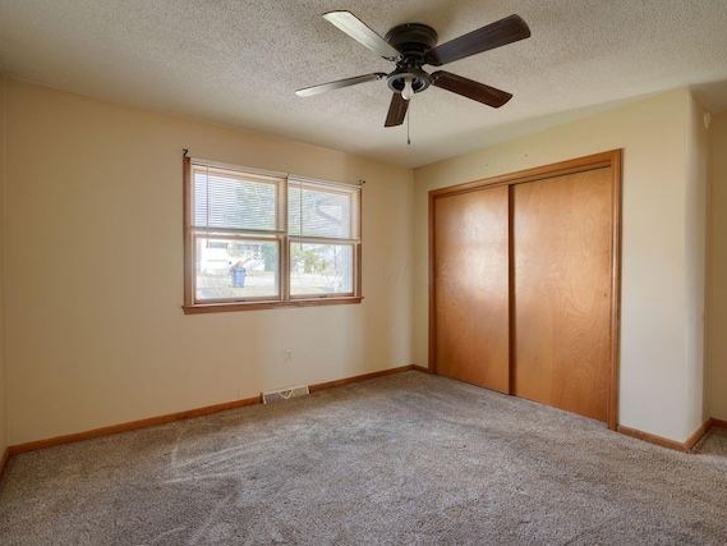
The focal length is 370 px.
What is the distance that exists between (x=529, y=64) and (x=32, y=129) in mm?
3191

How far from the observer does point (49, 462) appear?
228cm

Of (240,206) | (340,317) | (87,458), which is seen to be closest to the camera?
(87,458)

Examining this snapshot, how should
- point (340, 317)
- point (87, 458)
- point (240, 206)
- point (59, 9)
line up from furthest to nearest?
point (340, 317), point (240, 206), point (87, 458), point (59, 9)

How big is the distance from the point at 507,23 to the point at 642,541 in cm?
230

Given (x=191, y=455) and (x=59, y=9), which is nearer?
(x=59, y=9)

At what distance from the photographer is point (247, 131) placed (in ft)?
10.8

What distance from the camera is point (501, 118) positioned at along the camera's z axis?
3023mm

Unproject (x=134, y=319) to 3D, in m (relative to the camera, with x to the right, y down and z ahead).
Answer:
(-1.74, 0.35, 2.78)

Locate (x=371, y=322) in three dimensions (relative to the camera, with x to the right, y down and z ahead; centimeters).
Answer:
(8, 56, 420)

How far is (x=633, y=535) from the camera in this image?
1747mm

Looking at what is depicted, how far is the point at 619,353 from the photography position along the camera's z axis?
2.86 m

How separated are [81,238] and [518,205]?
11.9ft

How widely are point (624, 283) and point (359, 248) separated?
7.82ft

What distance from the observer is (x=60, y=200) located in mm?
2496

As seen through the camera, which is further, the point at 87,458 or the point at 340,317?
the point at 340,317

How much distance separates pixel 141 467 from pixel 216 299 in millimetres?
1341

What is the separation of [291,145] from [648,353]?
339 cm

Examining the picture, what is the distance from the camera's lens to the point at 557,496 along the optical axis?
2.03 meters

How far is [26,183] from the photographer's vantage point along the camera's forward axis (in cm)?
239

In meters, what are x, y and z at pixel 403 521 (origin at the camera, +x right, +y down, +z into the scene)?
(0.19, 1.21, 1.82)

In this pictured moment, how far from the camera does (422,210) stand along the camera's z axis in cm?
449

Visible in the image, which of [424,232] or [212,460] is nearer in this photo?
[212,460]
